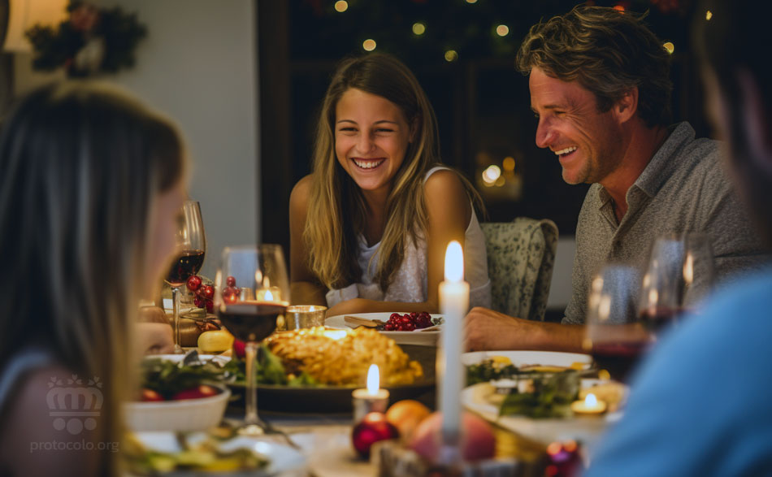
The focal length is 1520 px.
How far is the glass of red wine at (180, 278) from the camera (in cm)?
235.4
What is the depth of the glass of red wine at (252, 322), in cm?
187.6
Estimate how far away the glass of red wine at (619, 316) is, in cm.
177.4
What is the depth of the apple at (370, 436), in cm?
169.9
